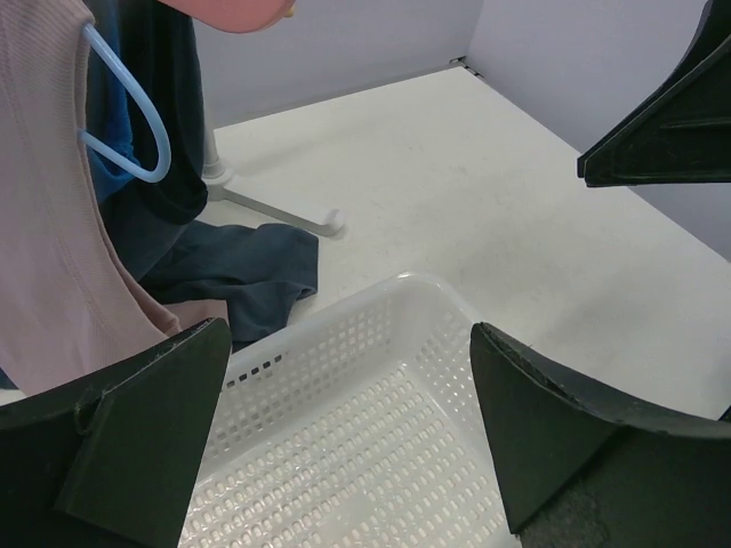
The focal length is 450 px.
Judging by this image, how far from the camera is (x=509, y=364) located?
111 millimetres

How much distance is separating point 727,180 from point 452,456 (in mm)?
319

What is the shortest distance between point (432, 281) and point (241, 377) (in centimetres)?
18.8

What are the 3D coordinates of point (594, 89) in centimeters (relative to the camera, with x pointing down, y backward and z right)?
(-32.7, -76.5, 39.8)

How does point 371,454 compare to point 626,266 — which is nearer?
point 371,454

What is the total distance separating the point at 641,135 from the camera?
21.0cm

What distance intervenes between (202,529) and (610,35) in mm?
867

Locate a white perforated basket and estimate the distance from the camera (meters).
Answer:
(434,285), 0.416 meters

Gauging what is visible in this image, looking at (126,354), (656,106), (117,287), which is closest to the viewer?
(656,106)

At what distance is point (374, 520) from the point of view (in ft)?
1.25

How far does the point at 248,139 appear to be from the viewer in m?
0.67

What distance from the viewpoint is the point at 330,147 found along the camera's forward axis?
2.249ft

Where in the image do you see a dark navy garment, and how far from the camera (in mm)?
[241, 268], 483 mm

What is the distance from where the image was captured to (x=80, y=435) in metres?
0.07

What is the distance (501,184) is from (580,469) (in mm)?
670

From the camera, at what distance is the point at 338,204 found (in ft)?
2.01

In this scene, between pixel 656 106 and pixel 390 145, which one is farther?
pixel 390 145

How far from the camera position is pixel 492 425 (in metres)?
0.12

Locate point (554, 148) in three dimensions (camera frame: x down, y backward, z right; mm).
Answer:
(-228, -780, 335)
